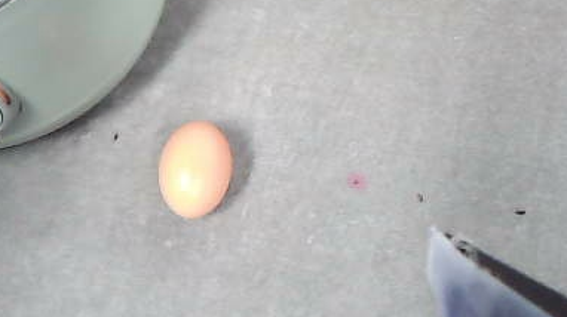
The egg is at a depth of thirty-eight centimetres.
Measured against the claw, the egg lies left.
